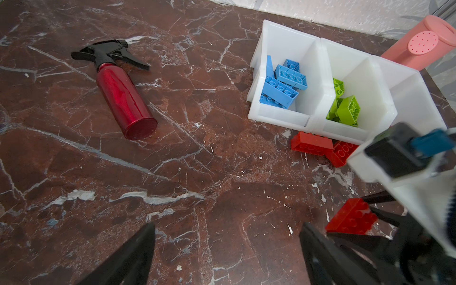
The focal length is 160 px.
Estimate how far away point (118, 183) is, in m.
0.225
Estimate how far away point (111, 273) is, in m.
0.063
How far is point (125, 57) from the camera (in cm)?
28.7
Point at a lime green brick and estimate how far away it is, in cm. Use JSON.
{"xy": [347, 113], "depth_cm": 28.9}
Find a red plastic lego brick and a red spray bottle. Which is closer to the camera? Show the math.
Red plastic lego brick: pixel (311, 144), depth: about 27.7 cm
Red spray bottle: pixel (136, 122), depth: about 21.8 cm
Depths: 21.8 < 27.7
Closer: red spray bottle
